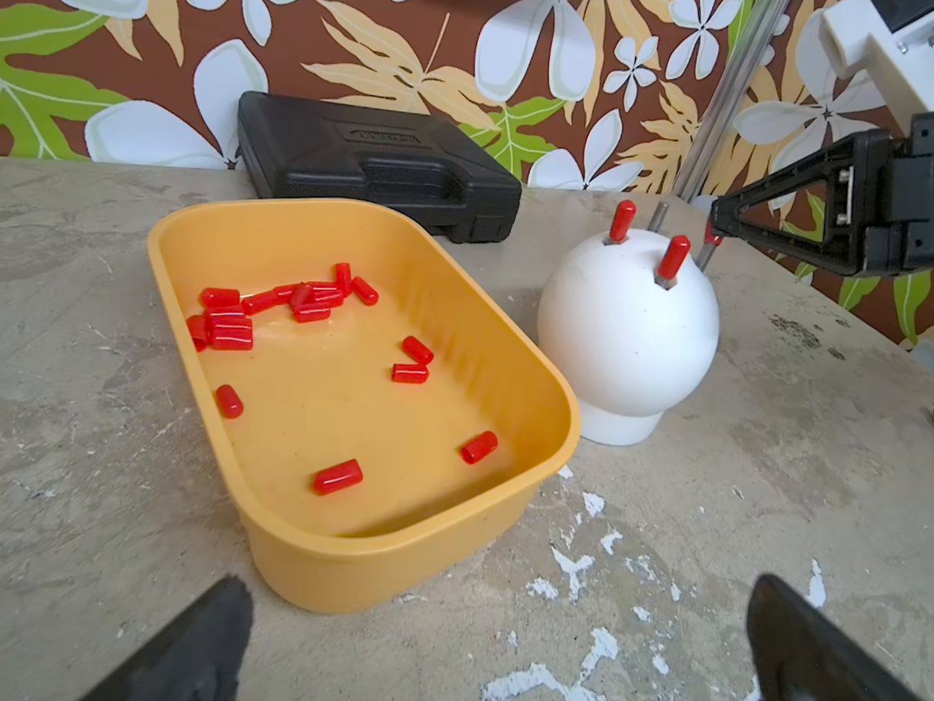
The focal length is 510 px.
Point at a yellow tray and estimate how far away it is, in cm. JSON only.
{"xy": [341, 548], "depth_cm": 16.7}
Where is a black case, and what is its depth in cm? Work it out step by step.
Position in the image: (401, 161)
Edges: (239, 130), (520, 195)
Size in pixels = √((520 - 239)² + (195 - 130)²) = 288 px
Physical size ≈ 25.4 cm
Depth = focal length · physical size / size in pixels = 510 · 25.4 / 288 = 45.0 cm
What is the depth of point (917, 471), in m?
0.416
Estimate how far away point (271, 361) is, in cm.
30.7
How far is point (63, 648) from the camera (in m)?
0.180
